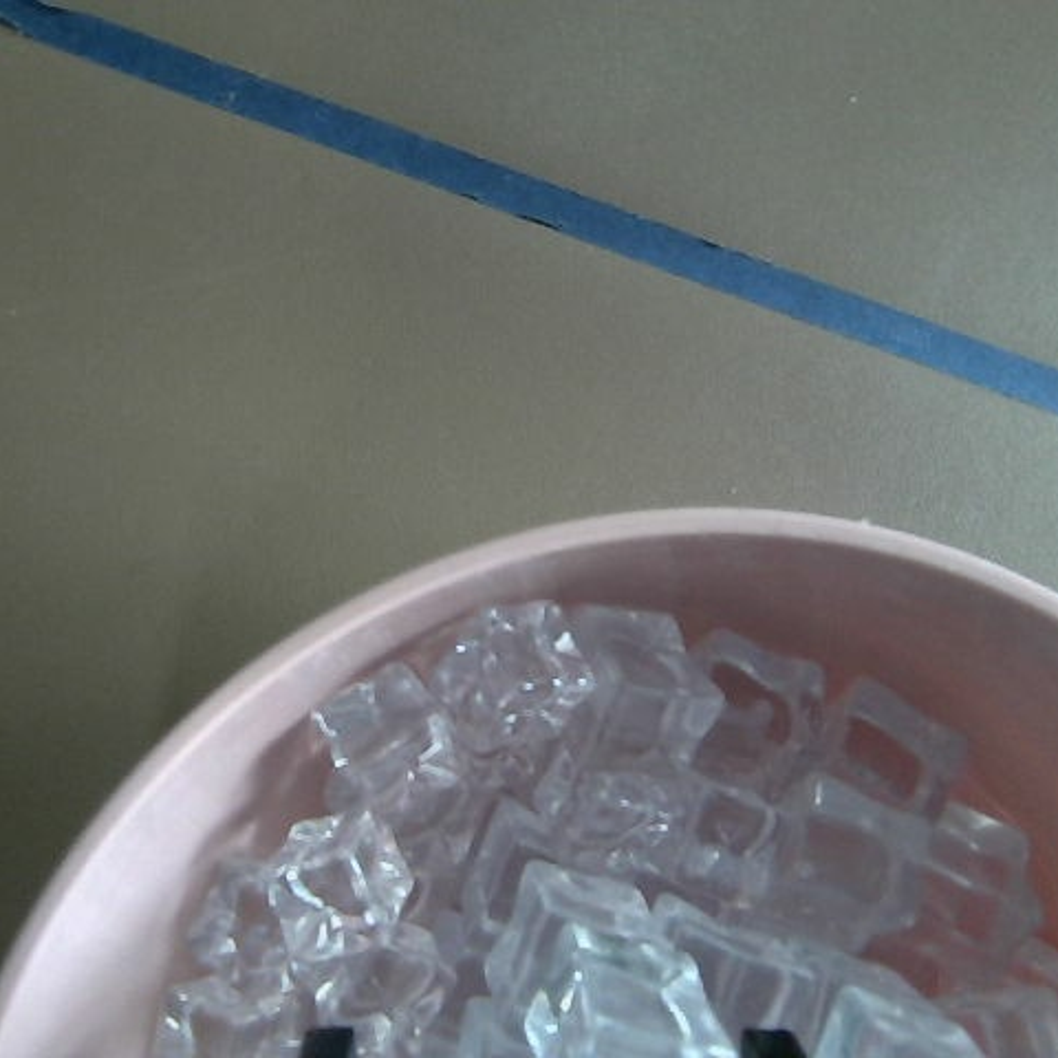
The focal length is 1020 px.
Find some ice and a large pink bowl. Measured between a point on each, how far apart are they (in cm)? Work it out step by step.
Ice: at (889, 750), depth ≈ 18.6 cm
Large pink bowl: at (1052, 693), depth ≈ 15.6 cm
Offset across the image ≈ 2.0 cm
Depth offset = 18.6 − 15.6 = 3.0 cm
Total distance = √(offset across the image² + depth offset²) = √(2.0² + 3.0²) = 3.6 cm
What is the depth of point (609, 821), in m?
0.179
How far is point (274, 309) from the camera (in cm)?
23.3
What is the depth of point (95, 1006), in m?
0.156
